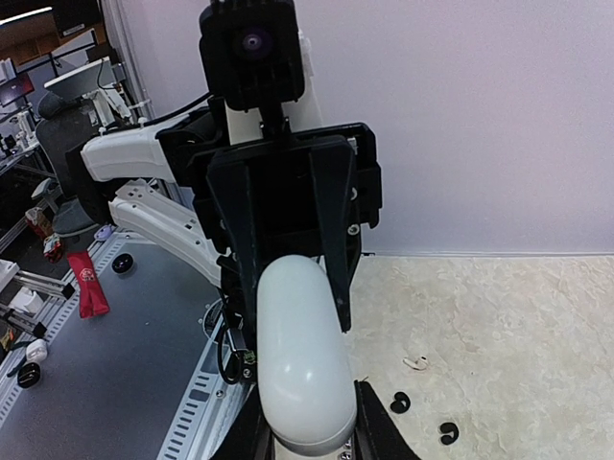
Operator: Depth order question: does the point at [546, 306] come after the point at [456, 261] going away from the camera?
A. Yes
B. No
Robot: B
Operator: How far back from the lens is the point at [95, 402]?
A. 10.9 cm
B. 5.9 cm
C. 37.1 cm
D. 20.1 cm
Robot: C
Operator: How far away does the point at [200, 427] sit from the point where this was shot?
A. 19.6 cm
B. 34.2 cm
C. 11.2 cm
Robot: B
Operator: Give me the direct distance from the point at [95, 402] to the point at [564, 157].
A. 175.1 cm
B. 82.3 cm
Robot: B
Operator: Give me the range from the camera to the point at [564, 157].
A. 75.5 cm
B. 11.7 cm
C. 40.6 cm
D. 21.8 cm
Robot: C
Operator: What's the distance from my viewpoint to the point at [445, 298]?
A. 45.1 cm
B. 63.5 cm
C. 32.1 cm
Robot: A
